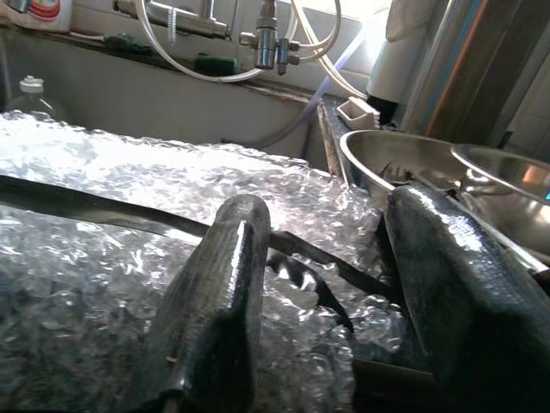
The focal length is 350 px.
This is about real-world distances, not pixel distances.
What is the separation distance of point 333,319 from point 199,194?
0.210 feet

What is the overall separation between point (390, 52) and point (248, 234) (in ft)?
1.423

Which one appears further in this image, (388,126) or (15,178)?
(388,126)

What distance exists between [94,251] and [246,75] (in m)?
0.480

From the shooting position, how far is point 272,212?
12.9cm

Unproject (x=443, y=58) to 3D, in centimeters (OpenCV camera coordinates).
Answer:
(17.1, -14.2, 34.2)

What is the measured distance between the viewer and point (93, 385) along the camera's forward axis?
0.092 meters

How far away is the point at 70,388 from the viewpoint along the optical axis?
9.2 centimetres

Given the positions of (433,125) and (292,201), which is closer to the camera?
(292,201)

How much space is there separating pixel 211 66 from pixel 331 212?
45.8 cm

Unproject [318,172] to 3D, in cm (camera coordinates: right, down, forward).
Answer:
(2.1, -1.3, 16.0)

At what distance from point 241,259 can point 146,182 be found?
0.074m

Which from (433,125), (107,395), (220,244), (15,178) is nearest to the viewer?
(220,244)

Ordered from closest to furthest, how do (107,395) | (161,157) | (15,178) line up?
(107,395)
(15,178)
(161,157)

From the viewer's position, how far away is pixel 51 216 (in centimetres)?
10.5

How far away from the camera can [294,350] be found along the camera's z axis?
0.302ft

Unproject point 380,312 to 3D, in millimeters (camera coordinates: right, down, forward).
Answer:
(34, 35, 109)

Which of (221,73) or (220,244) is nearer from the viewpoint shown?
(220,244)

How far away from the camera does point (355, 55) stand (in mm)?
545

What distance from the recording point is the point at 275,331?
9.3 cm

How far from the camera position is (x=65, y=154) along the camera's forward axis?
134 mm

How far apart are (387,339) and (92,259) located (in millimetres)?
90

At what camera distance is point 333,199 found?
145 millimetres
